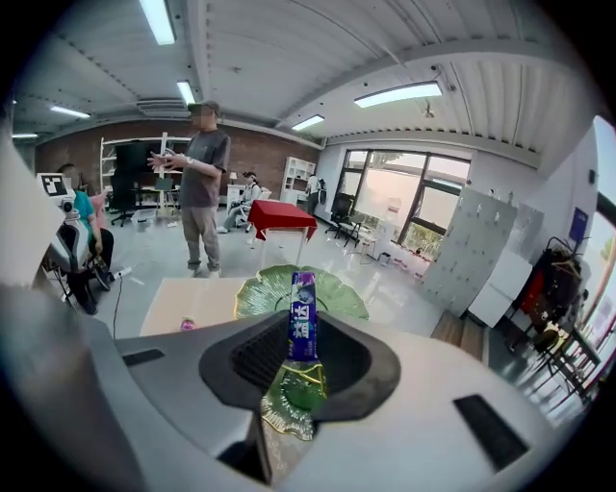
How far off is the spot at (x=387, y=283) from the spot at (x=327, y=200), in feet?
Around 11.4 ft.
Length of the straight line joining the spot at (x=378, y=154) and the spot at (x=440, y=256), in feet?
They're about 10.0 ft apart.
Give me the direct distance from the spot at (x=372, y=188) to the spot at (x=227, y=287). In feet, please.
Somewhere around 13.6 ft.
Looking at this photo, what's the depth of the spot at (x=440, y=256), in feet?
It's 5.9 ft away.
Depth to the spot at (x=362, y=176), please. In feet, please.
Its depth is about 12.6 ft.
Please tell me the depth of the spot at (x=387, y=283) as seen from the camera. In feet, please.
Looks like 7.1 ft.
